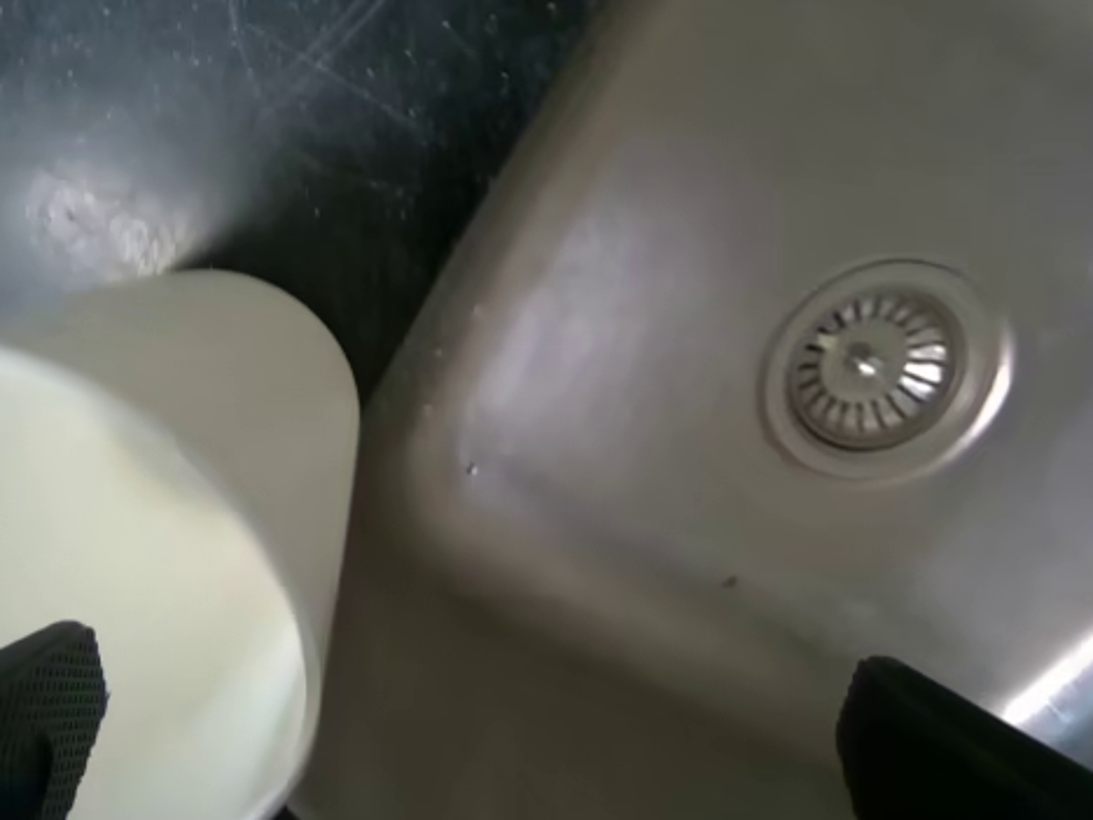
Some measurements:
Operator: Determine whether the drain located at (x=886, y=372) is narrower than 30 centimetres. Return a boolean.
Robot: True
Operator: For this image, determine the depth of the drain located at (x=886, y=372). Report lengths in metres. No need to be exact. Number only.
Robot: 0.36
